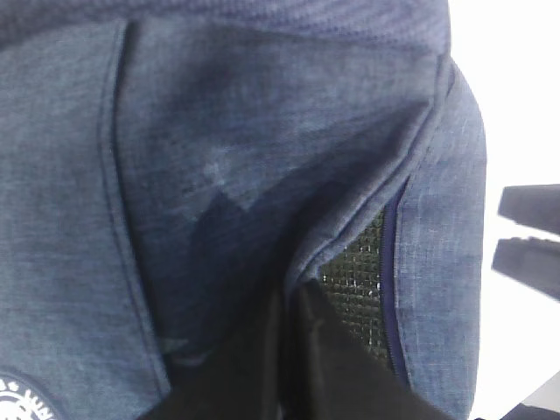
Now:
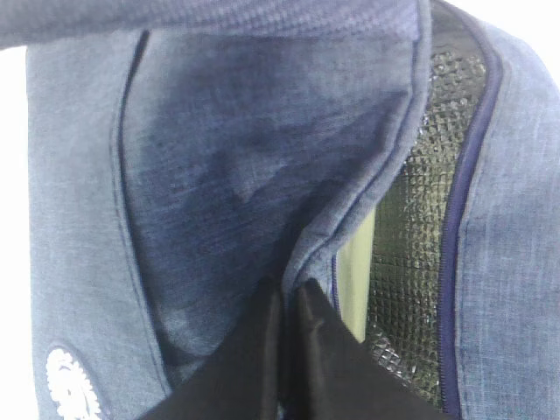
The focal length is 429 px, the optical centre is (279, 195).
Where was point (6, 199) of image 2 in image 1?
out of view
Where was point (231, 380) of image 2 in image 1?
on the gripper
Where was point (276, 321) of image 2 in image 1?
on the gripper
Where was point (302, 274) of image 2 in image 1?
moved
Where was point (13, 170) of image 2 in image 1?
out of view
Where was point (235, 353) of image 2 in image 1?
on the gripper
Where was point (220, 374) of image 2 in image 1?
on the gripper
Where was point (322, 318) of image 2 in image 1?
on the gripper
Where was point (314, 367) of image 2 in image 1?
on the gripper
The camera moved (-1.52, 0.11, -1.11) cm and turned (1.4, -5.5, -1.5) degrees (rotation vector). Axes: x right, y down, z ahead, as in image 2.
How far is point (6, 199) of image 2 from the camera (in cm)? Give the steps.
Same point in image 1: out of view, so can't triangulate
Estimated depth ~ 20.0 cm
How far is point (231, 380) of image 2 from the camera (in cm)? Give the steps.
Same point in image 1: it moves with the camera, so can't triangulate
Estimated depth ~ 7.1 cm
